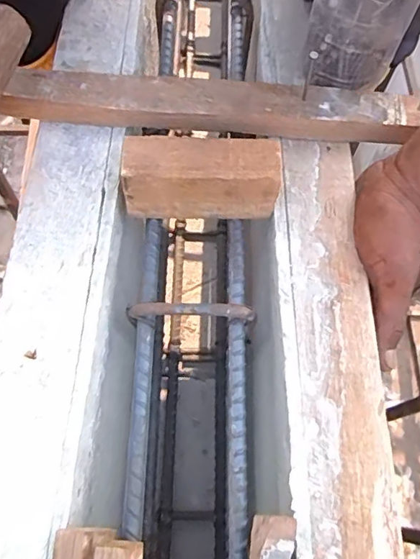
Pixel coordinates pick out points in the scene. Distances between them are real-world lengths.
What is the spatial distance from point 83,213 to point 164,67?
6.50 inches

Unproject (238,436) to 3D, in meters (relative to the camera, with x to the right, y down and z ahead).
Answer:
(0.017, 0.093, 0.296)

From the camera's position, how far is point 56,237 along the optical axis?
0.326 m

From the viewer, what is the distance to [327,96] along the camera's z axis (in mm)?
355

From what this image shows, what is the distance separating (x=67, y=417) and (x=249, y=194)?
0.578 ft

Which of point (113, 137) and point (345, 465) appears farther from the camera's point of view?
point (113, 137)

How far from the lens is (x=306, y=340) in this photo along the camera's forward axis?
308 mm

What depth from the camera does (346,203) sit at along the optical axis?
13.53 inches

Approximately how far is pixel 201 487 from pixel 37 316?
289mm

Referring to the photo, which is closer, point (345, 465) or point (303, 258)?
point (345, 465)

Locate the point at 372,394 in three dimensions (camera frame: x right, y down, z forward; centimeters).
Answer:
(9.5, 6.8, 29.3)

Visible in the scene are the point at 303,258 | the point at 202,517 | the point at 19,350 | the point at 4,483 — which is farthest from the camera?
the point at 202,517

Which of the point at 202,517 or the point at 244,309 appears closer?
the point at 244,309

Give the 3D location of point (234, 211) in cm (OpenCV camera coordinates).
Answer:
(1.7, -4.7, 34.1)

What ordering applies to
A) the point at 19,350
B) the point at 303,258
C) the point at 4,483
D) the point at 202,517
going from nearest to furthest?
the point at 4,483, the point at 19,350, the point at 303,258, the point at 202,517

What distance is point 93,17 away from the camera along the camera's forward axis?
40.9cm

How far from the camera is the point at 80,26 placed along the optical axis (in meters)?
0.405

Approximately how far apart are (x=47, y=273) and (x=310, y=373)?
17.5 cm

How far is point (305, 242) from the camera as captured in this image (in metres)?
0.333

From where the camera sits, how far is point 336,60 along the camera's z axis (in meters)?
0.344

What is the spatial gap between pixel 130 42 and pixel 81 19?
5.2 centimetres

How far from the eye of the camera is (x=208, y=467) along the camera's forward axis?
1.664ft

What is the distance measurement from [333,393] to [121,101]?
242mm
